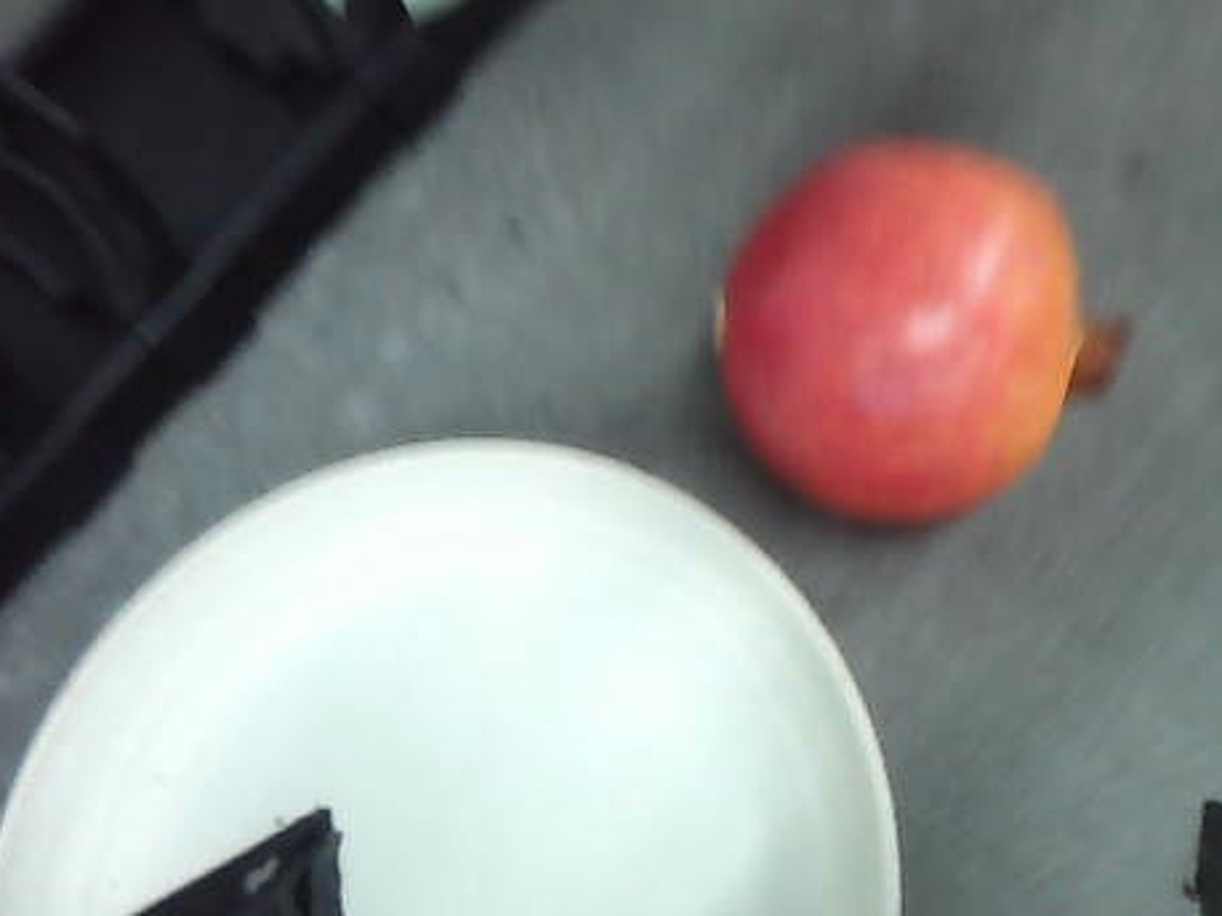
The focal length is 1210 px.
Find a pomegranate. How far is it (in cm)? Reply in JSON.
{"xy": [906, 339], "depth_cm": 24.2}
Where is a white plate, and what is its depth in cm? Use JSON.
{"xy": [581, 728], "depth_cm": 29.0}
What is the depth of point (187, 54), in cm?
36.1
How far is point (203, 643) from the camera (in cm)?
29.8
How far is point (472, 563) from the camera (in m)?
0.303
